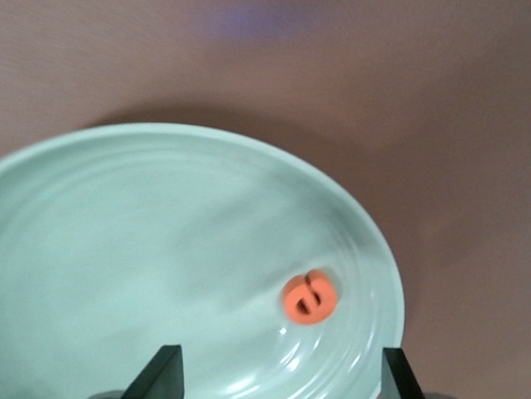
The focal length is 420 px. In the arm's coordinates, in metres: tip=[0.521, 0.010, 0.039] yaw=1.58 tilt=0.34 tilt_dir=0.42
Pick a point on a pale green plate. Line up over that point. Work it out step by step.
Pale green plate: pixel (123, 242)
Where the gripper would land: (277, 302)
Gap right in the image: about -0.064 m
Gap up in the image: about 0.040 m
Image right, in the arm's axes = (cos(yaw), sin(yaw)) = (cos(1.58), sin(1.58)) = (-0.009, 1.000)
Image up, in the arm's axes = (-sin(yaw), cos(yaw)) = (-1.000, -0.009)
Move = gap right * image right + gap up * image up = -0.064 * (-0.009, 1.000) + 0.040 * (-1.000, -0.009) = (-0.039, -0.064) m
New position = tip + move = (0.521, 0.010) + (-0.039, -0.064) = (0.482, -0.054) m
Distance to move = sqrt((-0.039)^2 + (-0.064)^2) = 0.075 m
Lined up already (within 0.02 m)? 0.075 >= 0.02, so no
